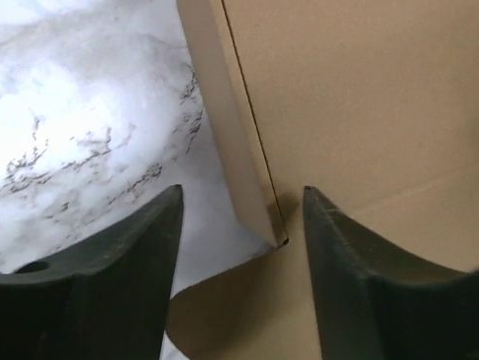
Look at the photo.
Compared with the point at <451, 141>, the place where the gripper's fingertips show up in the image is lower.
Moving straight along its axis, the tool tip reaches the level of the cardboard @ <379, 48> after 6.1 centimetres.
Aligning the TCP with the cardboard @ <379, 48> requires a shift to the right.
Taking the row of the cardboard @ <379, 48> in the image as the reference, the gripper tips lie below it.
